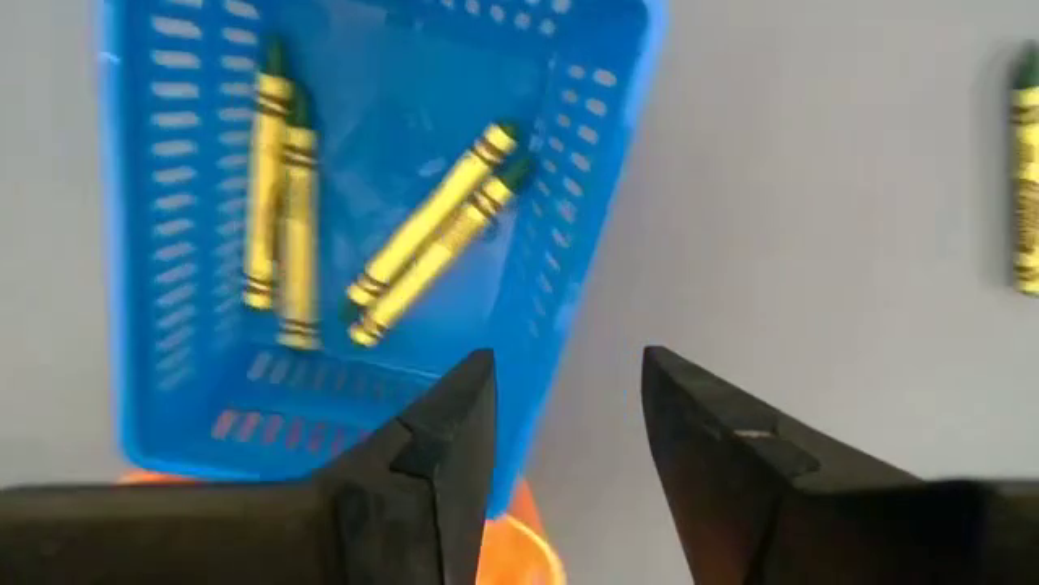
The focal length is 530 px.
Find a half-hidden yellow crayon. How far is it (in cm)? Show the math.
Location: (271, 80)
Edge pixels: (255, 307), (278, 40)
Span in pixels = sqrt((278 - 255)^2 + (307 - 40)^2) = 268 px
True span ≈ 8.6 cm
Distance = focal length * true span / span in pixels = 530 * 8.6 / 268 = 17.0 cm
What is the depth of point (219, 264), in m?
0.167
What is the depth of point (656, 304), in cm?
19.8
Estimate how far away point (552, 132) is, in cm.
15.5
